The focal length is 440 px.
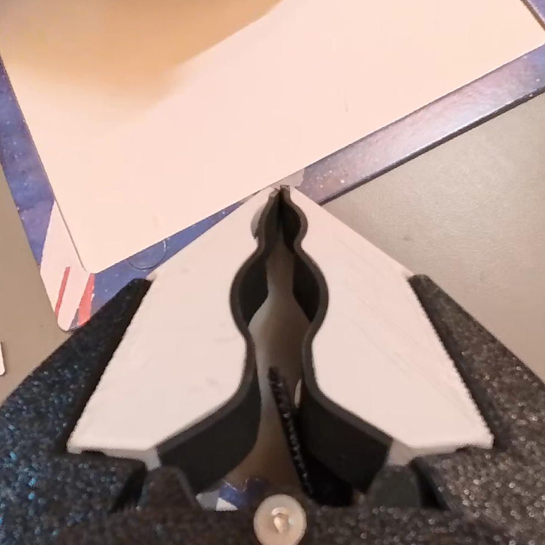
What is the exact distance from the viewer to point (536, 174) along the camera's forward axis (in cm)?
14.5

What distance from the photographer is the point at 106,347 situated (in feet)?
0.267

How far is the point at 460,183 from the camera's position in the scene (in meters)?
0.148

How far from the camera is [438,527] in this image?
5.3 cm

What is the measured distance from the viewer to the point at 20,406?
0.072m

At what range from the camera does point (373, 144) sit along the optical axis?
154 mm

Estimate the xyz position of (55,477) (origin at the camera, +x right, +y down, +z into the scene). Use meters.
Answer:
(-0.029, 0.027, 0.063)

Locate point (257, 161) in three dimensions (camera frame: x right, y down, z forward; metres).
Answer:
(-0.005, -0.041, 0.158)

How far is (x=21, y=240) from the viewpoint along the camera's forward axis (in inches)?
6.48

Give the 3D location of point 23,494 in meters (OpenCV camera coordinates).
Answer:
(-0.032, 0.028, 0.061)

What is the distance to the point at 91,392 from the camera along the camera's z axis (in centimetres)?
7.4

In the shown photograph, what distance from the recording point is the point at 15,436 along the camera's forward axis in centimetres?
6.8
